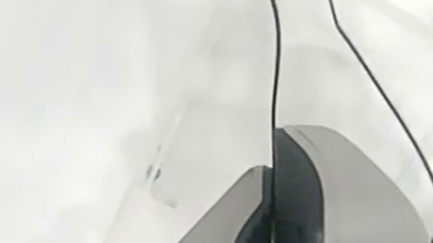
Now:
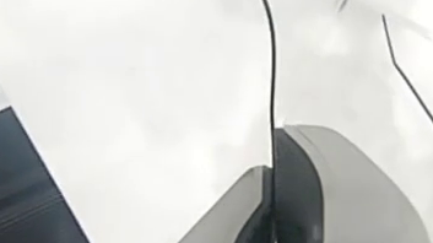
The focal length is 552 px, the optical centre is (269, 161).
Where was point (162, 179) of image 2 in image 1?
[38, 174]
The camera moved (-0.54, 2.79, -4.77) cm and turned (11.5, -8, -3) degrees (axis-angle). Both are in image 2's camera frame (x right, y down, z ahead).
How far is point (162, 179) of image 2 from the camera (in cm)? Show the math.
Same point in image 1: (38, 174)
Lens distortion: small
Corrected for the turn = (38, 174) rotated by (-11.5, 8, 3) degrees = (117, 274)
Parallax in y = 274 - 179 = 95 px
Pixels from centre = 274 - 161 = 113 px
Depth = (focal length * move down - pixels from centre * move ahead) / parallax = (552 * 2.79 - 113 * (-4.77)) / 95 = (1540.08 - (-539.01)) / 95 = 2079.09 / 95 = 21.9 cm
